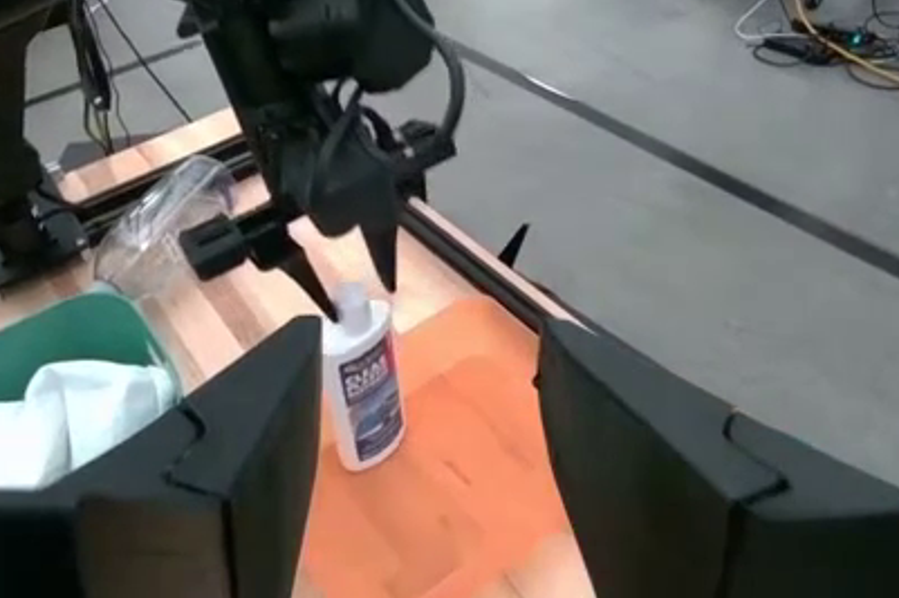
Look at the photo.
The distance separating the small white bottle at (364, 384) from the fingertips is 425 mm.
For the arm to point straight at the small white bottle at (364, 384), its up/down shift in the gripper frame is 238 mm down.
